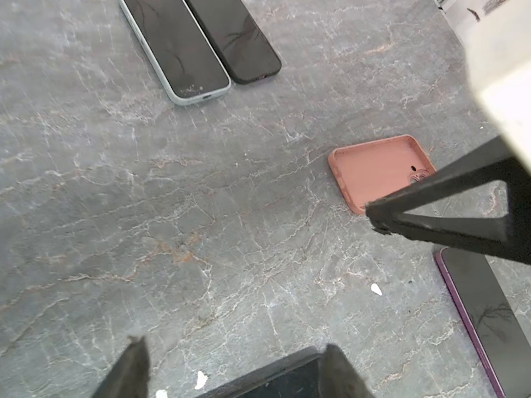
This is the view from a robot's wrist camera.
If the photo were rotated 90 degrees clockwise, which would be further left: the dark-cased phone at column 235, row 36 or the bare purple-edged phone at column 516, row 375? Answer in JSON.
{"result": "the bare purple-edged phone"}

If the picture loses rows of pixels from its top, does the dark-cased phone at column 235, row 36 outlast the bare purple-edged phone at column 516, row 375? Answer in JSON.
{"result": "no"}

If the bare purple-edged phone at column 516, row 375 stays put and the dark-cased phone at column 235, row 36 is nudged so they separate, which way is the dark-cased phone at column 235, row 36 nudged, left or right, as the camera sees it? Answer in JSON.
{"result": "left"}

